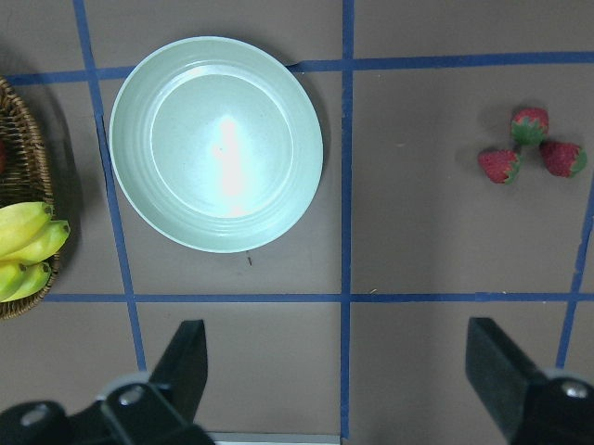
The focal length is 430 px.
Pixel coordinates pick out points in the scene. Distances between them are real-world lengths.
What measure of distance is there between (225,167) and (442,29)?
0.756ft

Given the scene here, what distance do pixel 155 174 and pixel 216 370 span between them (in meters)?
0.241

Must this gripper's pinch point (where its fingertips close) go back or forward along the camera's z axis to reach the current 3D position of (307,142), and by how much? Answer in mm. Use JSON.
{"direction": "forward", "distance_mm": 240}

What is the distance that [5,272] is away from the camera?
0.381 meters

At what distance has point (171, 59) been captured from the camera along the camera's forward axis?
1.236 feet

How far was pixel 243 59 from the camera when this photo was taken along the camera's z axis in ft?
1.234

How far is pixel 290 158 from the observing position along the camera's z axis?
41.1 centimetres

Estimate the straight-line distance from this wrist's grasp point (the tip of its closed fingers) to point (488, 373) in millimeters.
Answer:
54

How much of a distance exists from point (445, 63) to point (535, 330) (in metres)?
0.300

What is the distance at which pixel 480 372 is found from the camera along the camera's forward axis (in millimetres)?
133

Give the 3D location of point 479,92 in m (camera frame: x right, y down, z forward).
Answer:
(0.158, -0.117, 0.392)

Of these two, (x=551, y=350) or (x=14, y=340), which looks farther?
(x=14, y=340)

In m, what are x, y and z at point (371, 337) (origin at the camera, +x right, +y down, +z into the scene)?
(0.075, 0.130, 0.484)

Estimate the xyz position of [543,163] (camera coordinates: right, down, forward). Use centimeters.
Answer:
(22.7, -5.5, 41.1)

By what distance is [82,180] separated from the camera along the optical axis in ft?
1.437

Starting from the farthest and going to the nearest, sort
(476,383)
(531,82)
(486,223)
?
1. (486,223)
2. (531,82)
3. (476,383)

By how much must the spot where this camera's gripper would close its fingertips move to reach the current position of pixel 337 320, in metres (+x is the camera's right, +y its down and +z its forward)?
(0.025, 0.071, 0.319)

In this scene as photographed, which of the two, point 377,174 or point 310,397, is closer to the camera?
point 377,174

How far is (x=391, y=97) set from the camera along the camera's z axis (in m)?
0.397

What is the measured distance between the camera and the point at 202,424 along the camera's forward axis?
1.766 ft

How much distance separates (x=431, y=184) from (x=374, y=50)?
136mm

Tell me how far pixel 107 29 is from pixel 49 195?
0.537 feet

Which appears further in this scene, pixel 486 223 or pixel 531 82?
pixel 486 223

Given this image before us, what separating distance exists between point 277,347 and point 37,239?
10.45 inches

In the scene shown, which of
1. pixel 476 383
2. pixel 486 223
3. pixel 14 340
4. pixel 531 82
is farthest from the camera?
pixel 14 340

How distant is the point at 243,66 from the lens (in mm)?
381

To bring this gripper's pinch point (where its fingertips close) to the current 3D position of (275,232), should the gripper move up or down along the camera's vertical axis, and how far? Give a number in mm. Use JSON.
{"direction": "up", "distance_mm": 28}
